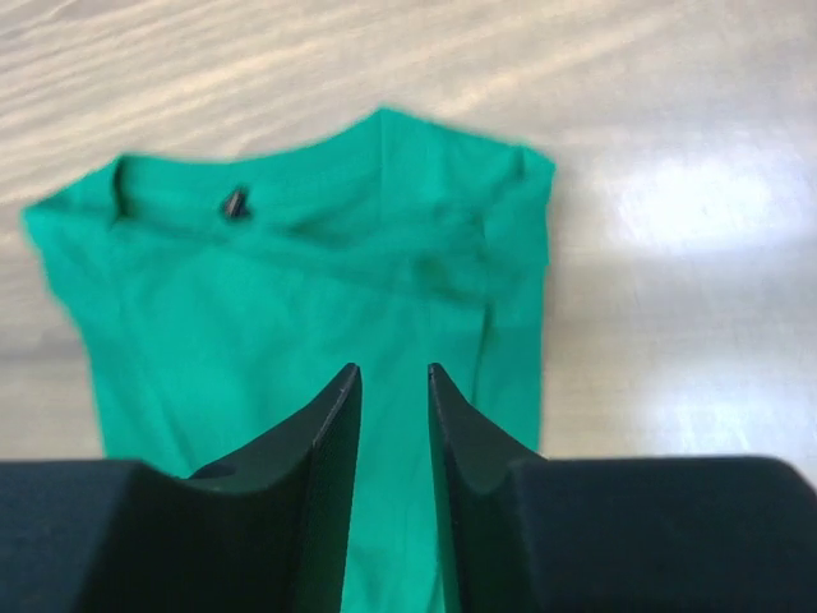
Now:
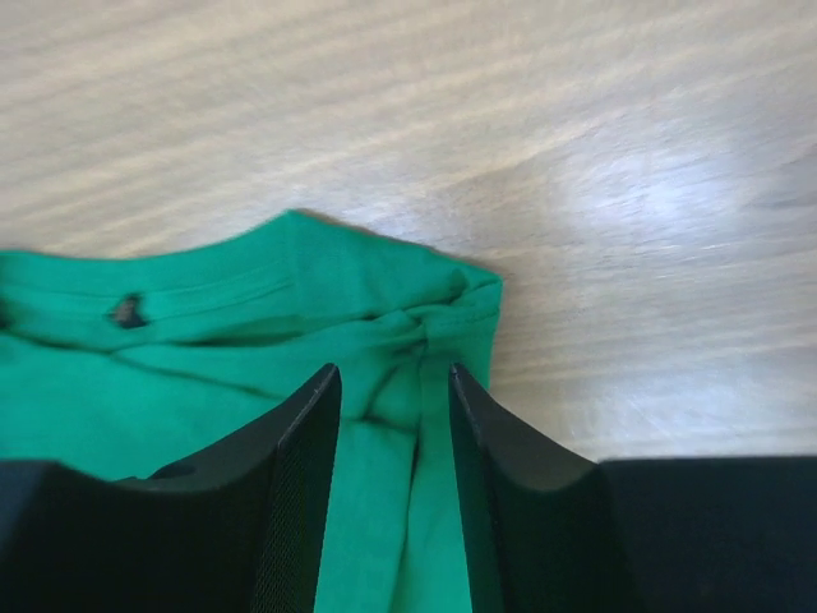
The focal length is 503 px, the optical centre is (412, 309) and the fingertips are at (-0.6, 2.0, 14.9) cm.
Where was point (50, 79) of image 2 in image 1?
out of view
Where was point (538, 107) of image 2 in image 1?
[622, 3]
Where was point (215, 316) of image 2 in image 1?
[311, 204]
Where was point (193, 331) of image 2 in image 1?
[291, 218]
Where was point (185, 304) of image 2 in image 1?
[286, 196]
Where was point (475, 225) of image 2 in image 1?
[554, 111]
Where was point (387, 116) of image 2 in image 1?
[481, 15]
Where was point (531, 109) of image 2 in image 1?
[616, 4]
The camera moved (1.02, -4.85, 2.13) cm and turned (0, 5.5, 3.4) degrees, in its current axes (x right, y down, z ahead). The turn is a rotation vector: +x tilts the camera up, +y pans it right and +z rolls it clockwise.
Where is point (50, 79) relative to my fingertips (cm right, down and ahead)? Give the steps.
Same point in image 1: out of view, so can't triangulate
Depth ≈ 19.8 cm
Right of the camera ≈ -14.5 cm
Down from the camera ≈ -9.2 cm
From the fingertips = (right, down, depth) − fingertips = (-14.5, -9.2, 19.8) − (-0.6, 2.0, 14.9) = (-13.9, -11.2, 4.9) cm
Between the fingers? no
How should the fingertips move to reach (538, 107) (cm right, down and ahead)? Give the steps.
Same point in image 1: (622, 3)
Lens distortion: small
With the camera's turn undone = (622, 3) rotated by (0, -5.5, -3.4) degrees = (550, 3)
Parallax in y = 3 − 107 = -104 px
Pixels from centre = 3 − 309 = -306 px
Depth = (focal length × move down − pixels from centre × move ahead) / parallax = (503 × (-4.85) − (-306) × 2.13) / (-104) = (-2439.55 − (-651.78)) / (-104) = -1787.77 / (-104) = 17.2 cm
Right of the camera = (x − centre x) × depth / focal length = (538 − 412) × 17.2 / 503 = 4.3 cm
Down from the camera = (y − centre y) × depth / focal length = (107 − 309) × 17.2 / 503 = -6.9 cm
From the fingertips = (right, down, depth) − fingertips = (4.3, -6.9, 17.2) − (-0.6, 2.0, 14.9) = (4.9, -8.9, 2.3) cm
Between the fingers? no
